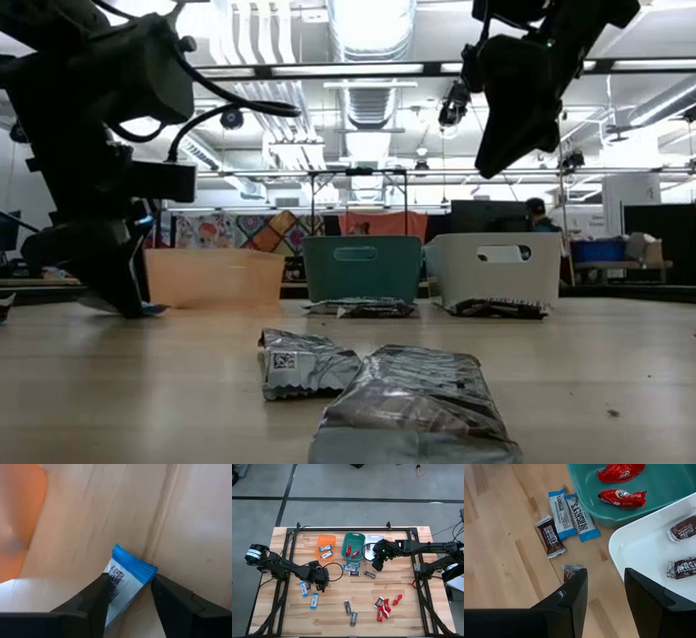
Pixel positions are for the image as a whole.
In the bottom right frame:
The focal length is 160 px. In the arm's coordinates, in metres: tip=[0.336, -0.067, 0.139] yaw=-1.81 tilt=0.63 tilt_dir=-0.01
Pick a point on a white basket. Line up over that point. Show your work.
White basket: at (673, 551)
Spot straight below the gripper: (617, 585)
Error right in the picture ~ 0.088 m
Error up in the picture ~ 0.051 m
Picture right, in the arm's axes = (cos(yaw), sin(yaw)) = (cos(-1.81), sin(-1.81)) = (-0.237, -0.972)
Picture up, in the arm's axes = (-sin(yaw), cos(yaw)) = (0.972, -0.237)
Move = error right * picture right + error up * picture up = 0.088 * (-0.237, -0.972) + 0.051 * (0.972, -0.237) = (0.029, -0.098) m
Target = tip + move = (0.336, -0.067) + (0.029, -0.098) = (0.365, -0.165) m
Length of the move = sqrt(0.029**2 + (-0.098)**2) = 0.102 m
Lined up to begin with (within 0.02 m)? 0.102 >= 0.02, so no
